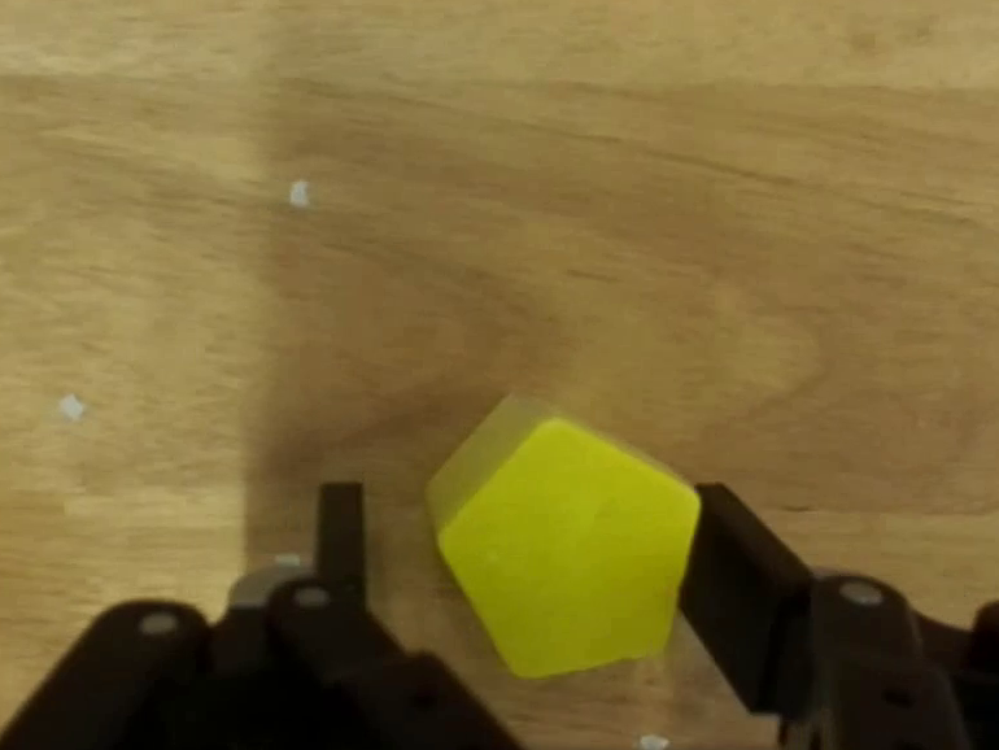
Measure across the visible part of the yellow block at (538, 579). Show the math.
Physical span: about 4.0 cm
Edge pixels: (500, 658), (608, 439)
Span in pixels = sqrt((608 - 500)^2 + (658 - 439)^2) = 244 px
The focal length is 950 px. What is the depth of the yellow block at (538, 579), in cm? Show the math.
Depth = focal length * physical span / span in pixels = 950 * 4.0 / 244 = 15.6 cm
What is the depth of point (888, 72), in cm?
17.4
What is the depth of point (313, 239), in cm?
18.1
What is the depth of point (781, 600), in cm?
13.1
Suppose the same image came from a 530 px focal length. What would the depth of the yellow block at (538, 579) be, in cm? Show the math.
Depth = focal length * physical span / span in pixels = 530 * 4.0 / 244 = 8.7 cm
